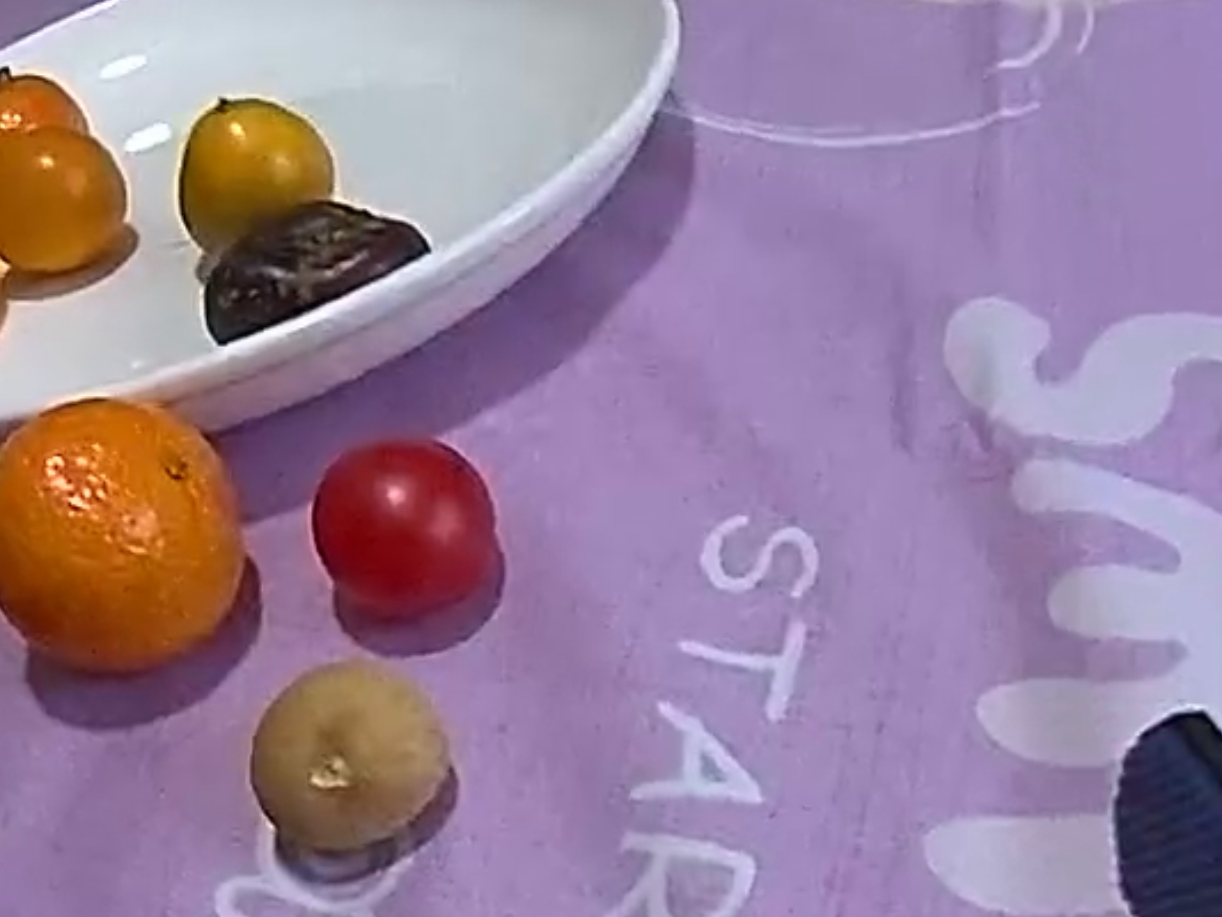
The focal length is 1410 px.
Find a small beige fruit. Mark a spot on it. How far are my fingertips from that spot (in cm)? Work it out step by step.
Where the fingertips would meet: pixel (548, 728), depth ~ 12.9 cm
Small beige fruit: pixel (347, 748), depth ~ 19.4 cm
Forward = object depth - fingertip depth = 19.4 - 12.9 = 6.5 cm
Right of the fingertips ~ -2.8 cm
Down from the fingertips ~ 2.2 cm
Total distance = sqrt(forward**2 + right**2 + down**2) = sqrt(6.5**2 + (-2.8)**2 + 2.2**2) = 7.4 cm
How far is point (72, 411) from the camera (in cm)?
23.5
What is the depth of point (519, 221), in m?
0.273
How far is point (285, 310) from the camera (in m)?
0.284
